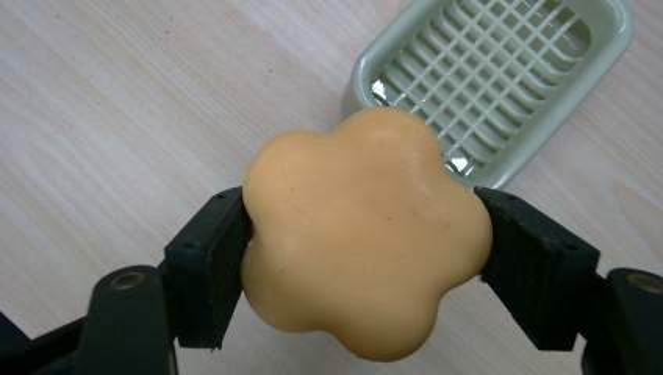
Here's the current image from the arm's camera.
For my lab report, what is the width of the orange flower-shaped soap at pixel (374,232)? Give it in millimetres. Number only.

53

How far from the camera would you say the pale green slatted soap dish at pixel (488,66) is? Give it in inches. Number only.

6.8

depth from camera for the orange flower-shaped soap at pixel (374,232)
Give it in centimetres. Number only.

7.6

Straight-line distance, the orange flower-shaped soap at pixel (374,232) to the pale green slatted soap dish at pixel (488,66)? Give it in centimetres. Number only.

14.1

